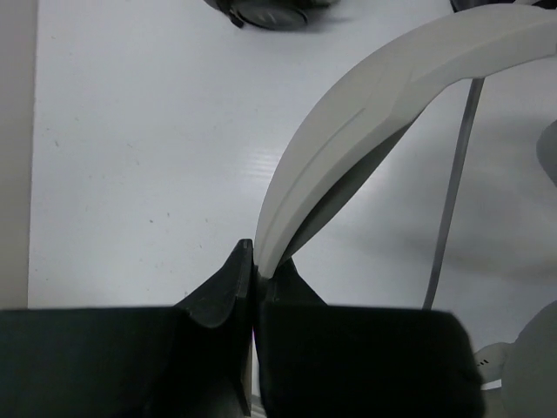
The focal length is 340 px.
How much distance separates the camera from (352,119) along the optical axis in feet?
0.291

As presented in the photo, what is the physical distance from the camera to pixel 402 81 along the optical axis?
8.4 cm

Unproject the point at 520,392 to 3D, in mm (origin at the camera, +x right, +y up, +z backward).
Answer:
(102, -76, -143)

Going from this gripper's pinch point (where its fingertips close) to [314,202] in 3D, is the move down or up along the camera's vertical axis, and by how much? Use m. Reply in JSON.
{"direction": "up", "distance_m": 0.019}

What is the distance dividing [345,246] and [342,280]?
3.3 centimetres

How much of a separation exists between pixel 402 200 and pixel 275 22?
0.192 meters

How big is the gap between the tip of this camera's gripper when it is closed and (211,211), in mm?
225

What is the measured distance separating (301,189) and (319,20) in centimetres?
27.7

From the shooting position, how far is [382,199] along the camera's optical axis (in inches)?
11.77

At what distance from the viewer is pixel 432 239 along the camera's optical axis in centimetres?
28.6

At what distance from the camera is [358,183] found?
10.7 cm

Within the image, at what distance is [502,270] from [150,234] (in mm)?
350

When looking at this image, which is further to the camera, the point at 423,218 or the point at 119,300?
the point at 119,300

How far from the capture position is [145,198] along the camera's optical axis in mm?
396

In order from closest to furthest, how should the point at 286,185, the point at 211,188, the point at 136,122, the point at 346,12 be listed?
1. the point at 286,185
2. the point at 346,12
3. the point at 211,188
4. the point at 136,122

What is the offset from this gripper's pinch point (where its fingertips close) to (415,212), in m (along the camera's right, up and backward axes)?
(0.122, 0.017, -0.140)

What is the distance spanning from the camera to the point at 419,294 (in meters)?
0.291

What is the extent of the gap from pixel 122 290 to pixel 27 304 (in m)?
0.187

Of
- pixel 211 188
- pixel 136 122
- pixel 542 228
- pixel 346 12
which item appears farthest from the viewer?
pixel 136 122

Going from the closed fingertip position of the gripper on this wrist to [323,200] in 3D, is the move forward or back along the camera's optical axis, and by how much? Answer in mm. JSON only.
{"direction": "back", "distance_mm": 46}

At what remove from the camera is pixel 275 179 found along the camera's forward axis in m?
0.113

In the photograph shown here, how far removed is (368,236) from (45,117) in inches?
17.45

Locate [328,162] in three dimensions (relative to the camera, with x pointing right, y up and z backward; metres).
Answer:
(0.013, 0.013, -0.090)

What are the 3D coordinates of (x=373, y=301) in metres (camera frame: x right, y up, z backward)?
(0.085, -0.080, -0.306)

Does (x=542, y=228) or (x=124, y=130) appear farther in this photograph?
(x=124, y=130)

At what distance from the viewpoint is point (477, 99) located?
267 mm
